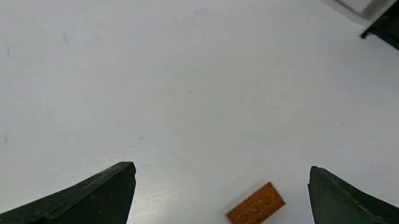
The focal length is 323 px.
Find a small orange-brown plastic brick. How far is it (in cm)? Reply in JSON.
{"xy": [257, 209], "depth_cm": 36.2}
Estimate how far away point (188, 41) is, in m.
0.405
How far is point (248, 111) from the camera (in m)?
0.394
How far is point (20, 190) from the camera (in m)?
0.332
